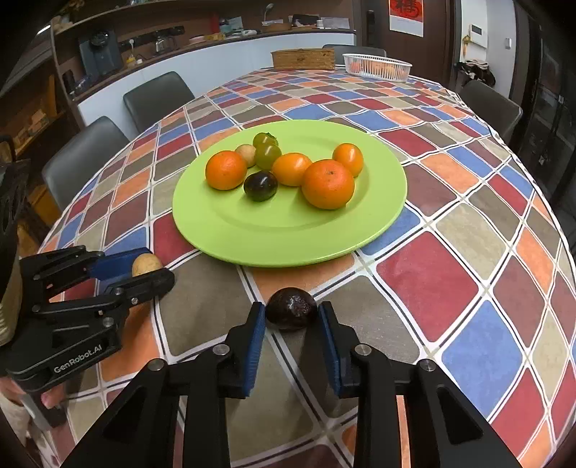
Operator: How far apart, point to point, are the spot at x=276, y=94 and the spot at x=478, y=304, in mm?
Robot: 538 millimetres or so.
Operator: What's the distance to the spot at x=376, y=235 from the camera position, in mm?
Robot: Estimated at 137 millimetres.
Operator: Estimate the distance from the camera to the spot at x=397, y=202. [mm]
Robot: Around 154 millimetres.
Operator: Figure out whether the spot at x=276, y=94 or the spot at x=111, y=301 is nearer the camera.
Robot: That's the spot at x=111, y=301.
